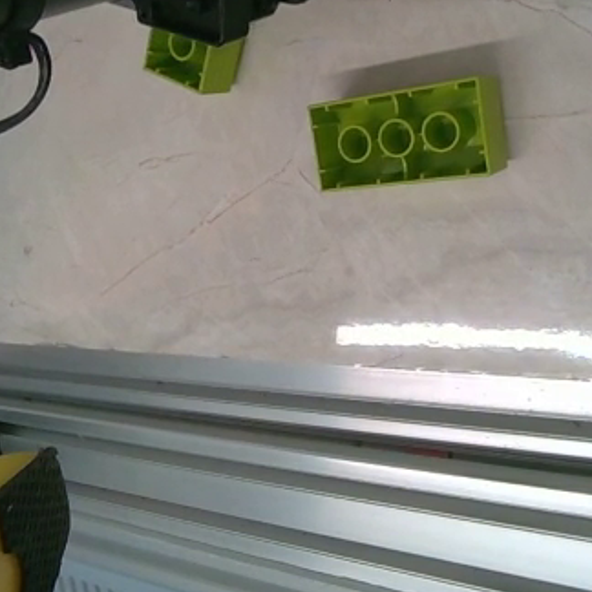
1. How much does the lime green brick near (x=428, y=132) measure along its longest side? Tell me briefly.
Roughly 6.5 cm.
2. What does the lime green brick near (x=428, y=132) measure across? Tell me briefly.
Approximately 3.1 cm.
